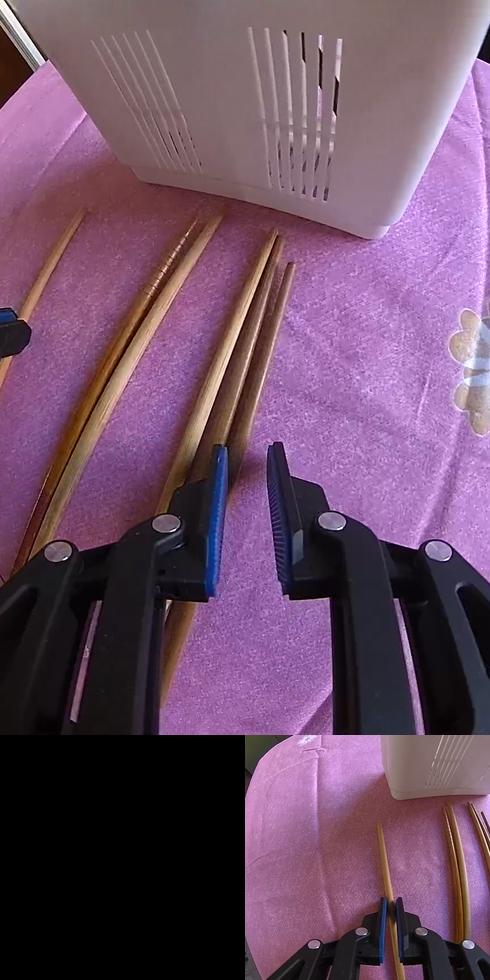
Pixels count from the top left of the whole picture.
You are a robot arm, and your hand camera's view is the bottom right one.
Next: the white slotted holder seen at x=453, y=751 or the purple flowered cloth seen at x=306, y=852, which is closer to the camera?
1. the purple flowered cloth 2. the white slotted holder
2
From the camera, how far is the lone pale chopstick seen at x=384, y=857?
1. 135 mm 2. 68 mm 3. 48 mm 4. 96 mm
1
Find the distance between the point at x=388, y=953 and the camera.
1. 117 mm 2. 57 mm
1
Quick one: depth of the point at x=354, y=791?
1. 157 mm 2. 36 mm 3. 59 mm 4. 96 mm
1
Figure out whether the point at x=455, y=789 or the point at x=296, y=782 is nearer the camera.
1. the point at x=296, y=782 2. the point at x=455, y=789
2
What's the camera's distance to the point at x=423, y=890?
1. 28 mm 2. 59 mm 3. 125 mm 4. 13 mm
3
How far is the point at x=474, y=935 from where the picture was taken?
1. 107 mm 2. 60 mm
1
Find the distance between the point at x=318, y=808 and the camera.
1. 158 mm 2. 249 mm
1
